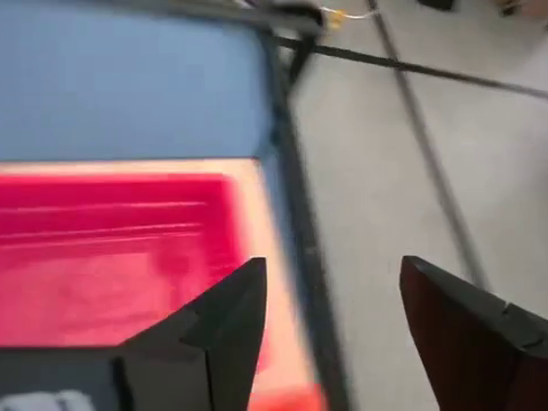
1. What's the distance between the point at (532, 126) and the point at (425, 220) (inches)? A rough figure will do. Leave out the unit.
50
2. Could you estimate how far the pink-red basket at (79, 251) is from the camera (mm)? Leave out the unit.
231
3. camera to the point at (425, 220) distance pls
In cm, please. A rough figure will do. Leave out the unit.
150
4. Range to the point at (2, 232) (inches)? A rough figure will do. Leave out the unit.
8
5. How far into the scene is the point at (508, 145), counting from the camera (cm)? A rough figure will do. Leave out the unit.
197
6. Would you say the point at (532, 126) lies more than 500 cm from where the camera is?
no
